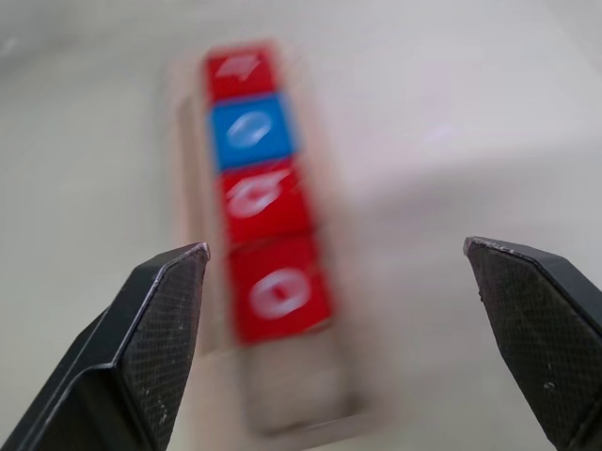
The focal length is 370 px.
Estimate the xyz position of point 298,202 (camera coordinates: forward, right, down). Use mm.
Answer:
(134, 1, -8)

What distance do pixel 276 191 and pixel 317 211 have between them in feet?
0.055

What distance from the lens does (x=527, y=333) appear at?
0.245 ft

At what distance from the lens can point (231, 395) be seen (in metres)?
0.110

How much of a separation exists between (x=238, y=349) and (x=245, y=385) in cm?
1.1

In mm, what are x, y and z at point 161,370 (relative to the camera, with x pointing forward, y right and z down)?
(68, -25, 27)

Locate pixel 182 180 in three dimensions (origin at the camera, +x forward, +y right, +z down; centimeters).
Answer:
(14.3, -4.4, -1.7)

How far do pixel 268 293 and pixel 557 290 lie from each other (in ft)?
0.257

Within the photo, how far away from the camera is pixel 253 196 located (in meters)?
0.135

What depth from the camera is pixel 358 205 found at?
13.8 cm

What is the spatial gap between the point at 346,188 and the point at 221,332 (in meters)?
0.069

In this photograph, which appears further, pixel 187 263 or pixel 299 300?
pixel 299 300

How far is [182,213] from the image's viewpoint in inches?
5.39

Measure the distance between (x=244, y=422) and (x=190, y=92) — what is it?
13.1 centimetres

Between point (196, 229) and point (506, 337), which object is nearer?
point (506, 337)

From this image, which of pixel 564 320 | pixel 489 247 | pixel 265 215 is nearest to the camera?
pixel 564 320

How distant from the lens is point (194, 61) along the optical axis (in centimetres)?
16.9

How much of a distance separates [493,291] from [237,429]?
7.9 centimetres

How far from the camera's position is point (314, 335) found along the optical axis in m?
0.117

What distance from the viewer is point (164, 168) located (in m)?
0.146

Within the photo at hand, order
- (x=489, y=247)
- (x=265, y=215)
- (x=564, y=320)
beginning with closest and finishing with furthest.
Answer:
1. (x=564, y=320)
2. (x=489, y=247)
3. (x=265, y=215)

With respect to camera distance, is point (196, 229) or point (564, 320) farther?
point (196, 229)

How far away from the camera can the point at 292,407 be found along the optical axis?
109 mm
